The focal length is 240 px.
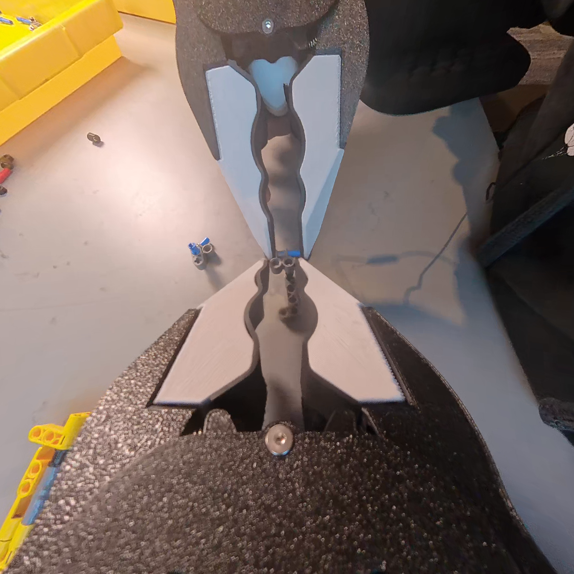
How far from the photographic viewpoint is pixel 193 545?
0.127ft

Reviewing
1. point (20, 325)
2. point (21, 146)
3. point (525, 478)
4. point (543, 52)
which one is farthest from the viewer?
point (543, 52)

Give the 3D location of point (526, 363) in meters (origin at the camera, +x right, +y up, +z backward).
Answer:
(0.143, -0.046, -0.144)

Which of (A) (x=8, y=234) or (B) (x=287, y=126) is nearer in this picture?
(B) (x=287, y=126)

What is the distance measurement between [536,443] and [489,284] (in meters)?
0.096

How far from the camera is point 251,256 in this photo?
0.609 feet

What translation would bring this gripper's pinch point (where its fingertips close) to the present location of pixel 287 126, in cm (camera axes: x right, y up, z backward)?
(0.0, 10.4, -2.5)

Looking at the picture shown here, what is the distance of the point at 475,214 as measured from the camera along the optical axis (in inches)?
7.53

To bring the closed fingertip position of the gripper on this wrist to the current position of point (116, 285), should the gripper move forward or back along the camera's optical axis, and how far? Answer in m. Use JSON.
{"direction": "forward", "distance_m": 0.028}

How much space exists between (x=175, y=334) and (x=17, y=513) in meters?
0.141

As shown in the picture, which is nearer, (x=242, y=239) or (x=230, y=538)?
(x=230, y=538)

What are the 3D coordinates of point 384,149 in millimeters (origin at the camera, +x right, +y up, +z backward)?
(90, 127, -221)

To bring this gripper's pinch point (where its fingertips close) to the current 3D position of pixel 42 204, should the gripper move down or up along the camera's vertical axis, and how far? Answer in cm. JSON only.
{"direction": "up", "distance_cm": 5.8}

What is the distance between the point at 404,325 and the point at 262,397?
0.104 metres

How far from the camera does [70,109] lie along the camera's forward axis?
25.9 centimetres

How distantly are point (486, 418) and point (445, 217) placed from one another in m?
0.141

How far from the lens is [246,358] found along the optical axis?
0.075m

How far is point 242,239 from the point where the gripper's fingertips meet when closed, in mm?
58

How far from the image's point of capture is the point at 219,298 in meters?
0.102

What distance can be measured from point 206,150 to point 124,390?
231 mm

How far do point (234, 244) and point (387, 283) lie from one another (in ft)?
0.392

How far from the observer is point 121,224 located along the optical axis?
7.93 inches

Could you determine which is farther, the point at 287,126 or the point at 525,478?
the point at 287,126

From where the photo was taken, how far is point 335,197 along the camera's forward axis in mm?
204

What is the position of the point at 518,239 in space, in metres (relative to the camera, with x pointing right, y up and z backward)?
(0.130, 0.026, -0.135)

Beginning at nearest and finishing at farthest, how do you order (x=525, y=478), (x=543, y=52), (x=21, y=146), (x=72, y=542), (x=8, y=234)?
(x=72, y=542) → (x=525, y=478) → (x=8, y=234) → (x=21, y=146) → (x=543, y=52)

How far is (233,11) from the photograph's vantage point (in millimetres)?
110
